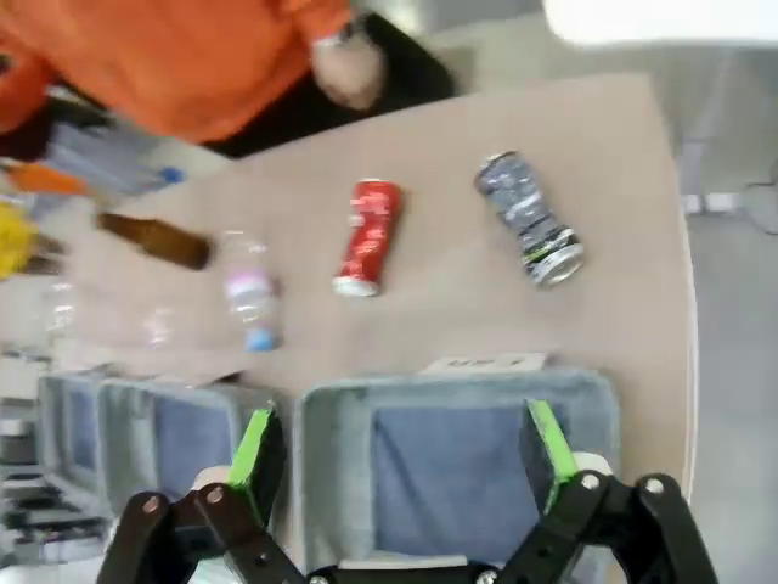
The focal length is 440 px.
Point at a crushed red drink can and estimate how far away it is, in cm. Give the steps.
Position in the image: (377, 201)
Edges: (355, 296), (382, 180)
Size in the image = √((382 − 355)² + (296 − 180)²) = 119 px
Physical size ≈ 13.1 cm
Depth = focal length × physical size ÷ size in the image = 440 × 13.1 ÷ 119 = 48.4 cm
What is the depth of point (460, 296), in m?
0.455
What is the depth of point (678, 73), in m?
1.078
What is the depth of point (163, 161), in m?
2.173
